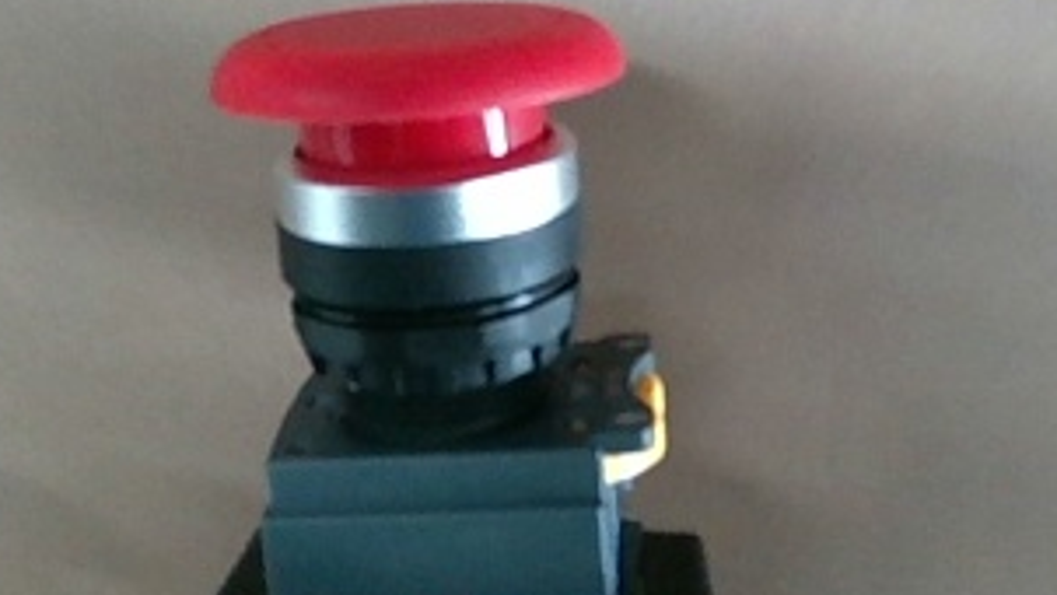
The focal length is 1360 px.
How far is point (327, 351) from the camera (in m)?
0.12
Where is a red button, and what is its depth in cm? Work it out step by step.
Location: (404, 96)
Endpoints: (219, 103), (604, 85)
Span in the image = sqrt((604 - 219)**2 + (103 - 85)**2) = 385 px
Actual span ~ 3.5 cm
Depth = focal length * actual span / span in the image = 1360 * 3.5 / 385 = 12.4 cm
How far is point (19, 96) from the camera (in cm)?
19.5
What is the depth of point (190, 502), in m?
0.20
